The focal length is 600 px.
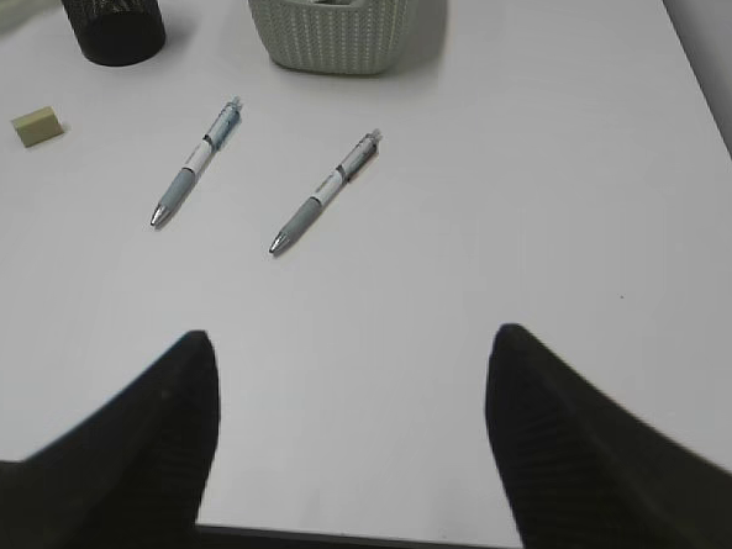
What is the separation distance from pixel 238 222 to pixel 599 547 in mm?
391

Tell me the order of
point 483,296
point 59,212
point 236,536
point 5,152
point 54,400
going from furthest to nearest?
point 5,152, point 59,212, point 483,296, point 54,400, point 236,536

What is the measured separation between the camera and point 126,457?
0.078m

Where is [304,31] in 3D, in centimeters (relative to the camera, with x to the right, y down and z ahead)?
(-5.1, -20.2, 49.7)

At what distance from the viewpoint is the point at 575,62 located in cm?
55.7

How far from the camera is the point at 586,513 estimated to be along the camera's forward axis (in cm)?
7.9

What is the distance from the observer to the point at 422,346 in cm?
38.4

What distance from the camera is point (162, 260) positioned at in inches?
16.50

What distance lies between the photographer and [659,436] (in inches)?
3.25

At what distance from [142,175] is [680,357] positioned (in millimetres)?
398

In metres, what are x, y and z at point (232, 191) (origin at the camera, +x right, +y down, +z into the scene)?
(-0.101, -0.063, 0.457)

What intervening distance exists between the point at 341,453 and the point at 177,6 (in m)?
0.482

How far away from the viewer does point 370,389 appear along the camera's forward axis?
1.204 feet

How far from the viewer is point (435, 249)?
1.407 ft

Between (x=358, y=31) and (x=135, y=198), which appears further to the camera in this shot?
(x=358, y=31)

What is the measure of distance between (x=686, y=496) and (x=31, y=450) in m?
0.361

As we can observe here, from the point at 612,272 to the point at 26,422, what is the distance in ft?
1.249

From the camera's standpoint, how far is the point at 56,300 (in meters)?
0.400

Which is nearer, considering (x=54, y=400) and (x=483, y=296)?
(x=54, y=400)

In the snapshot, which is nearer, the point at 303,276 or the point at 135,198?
the point at 303,276

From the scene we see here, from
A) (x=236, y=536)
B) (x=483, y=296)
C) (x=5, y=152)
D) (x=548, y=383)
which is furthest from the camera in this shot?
(x=5, y=152)

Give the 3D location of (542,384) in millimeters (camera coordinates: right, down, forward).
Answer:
(27, 17, 95)

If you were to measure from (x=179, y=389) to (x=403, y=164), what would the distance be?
0.400 m
